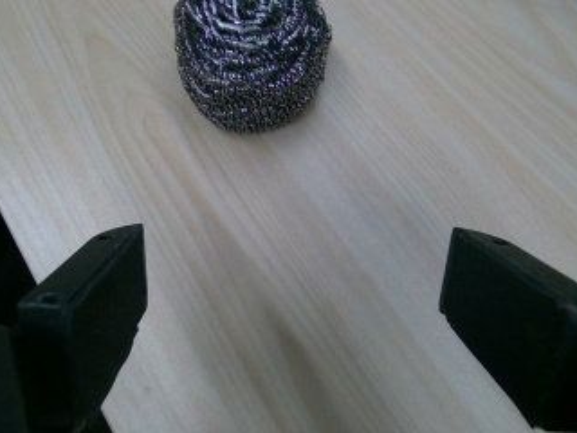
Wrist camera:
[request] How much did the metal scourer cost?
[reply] I can't tell the scourer's price from the photo.
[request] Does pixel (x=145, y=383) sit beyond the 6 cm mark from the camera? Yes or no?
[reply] yes
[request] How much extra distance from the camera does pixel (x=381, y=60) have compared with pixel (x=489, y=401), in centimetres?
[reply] 3.5
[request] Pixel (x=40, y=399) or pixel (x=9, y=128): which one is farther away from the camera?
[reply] pixel (x=9, y=128)
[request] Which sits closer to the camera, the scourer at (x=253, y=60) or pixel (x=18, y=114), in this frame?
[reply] scourer at (x=253, y=60)
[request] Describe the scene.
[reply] A shiny, dark silvery scourer of coiled metal sits on a light wood-grain surface, partly cut off by the top of the photo. Two black gripper fingers reach in from the left and right edges, with nothing between them.
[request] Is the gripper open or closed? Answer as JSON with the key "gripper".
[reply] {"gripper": "open"}
